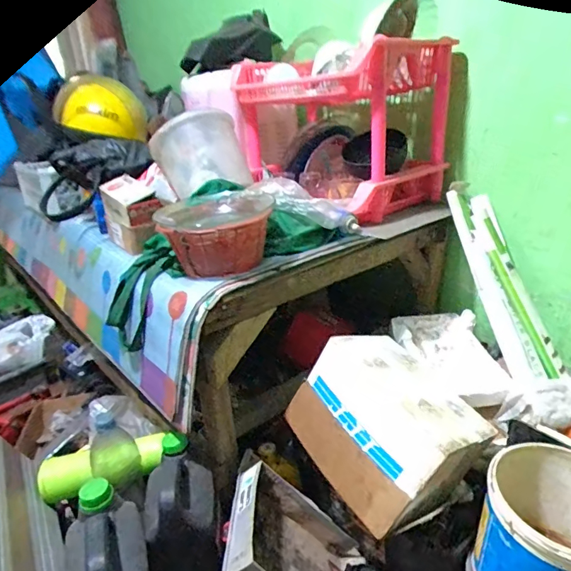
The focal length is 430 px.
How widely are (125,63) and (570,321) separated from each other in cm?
175.6

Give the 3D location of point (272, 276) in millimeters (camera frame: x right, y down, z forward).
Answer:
(-22, -16, 741)

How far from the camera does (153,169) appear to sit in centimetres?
98.1

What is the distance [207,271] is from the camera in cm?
74.8

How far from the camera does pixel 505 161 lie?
37.01 inches

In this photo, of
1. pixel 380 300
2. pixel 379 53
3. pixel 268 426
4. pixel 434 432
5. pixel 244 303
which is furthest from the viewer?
pixel 380 300

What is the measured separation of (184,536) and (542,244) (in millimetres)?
912

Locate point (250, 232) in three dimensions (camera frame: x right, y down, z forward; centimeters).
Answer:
(-5.6, -8.5, 69.8)

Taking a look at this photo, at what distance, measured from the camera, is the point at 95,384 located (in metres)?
1.35

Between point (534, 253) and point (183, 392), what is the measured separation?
0.81 meters

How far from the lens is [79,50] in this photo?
5.863 feet

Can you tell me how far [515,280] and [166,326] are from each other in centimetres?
73.8

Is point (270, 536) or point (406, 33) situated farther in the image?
point (406, 33)

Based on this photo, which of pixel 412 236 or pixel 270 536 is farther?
pixel 412 236

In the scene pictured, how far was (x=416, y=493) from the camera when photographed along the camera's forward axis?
0.64 metres

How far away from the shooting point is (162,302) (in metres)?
0.74

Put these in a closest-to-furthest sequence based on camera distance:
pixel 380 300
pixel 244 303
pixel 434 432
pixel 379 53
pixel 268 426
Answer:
pixel 434 432
pixel 244 303
pixel 379 53
pixel 268 426
pixel 380 300

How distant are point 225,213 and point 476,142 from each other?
0.61m

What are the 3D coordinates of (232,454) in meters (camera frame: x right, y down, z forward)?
(-0.104, 0.328, 0.846)

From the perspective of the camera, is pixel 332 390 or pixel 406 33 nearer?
pixel 332 390

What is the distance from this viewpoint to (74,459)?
2.937ft

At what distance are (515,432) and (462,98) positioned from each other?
2.381ft

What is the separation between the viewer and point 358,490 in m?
0.68
